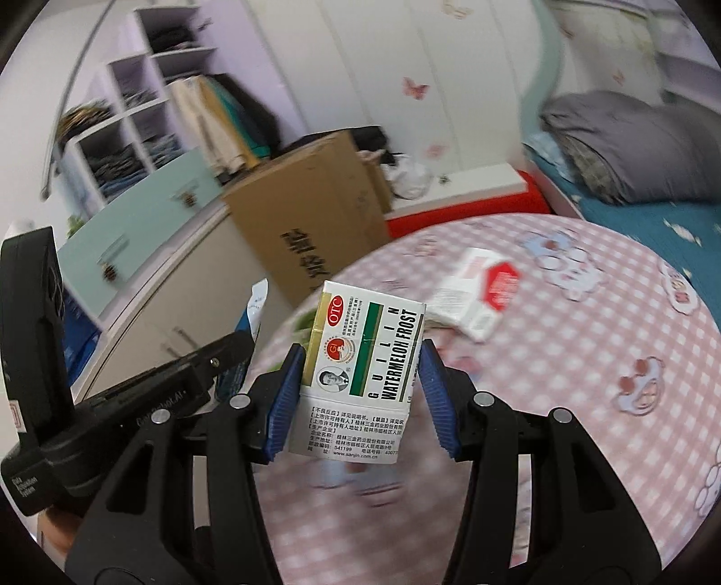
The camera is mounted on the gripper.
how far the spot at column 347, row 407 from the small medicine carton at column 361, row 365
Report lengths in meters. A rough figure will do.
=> 0.02 meters.
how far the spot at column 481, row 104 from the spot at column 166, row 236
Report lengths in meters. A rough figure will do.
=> 1.51 meters.
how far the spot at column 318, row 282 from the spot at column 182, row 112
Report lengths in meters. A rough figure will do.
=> 0.96 meters.
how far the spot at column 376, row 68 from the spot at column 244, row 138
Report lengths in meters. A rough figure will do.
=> 0.73 meters.
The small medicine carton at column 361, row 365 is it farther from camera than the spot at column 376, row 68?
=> No.
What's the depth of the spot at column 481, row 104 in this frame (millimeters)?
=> 1099 millimeters.
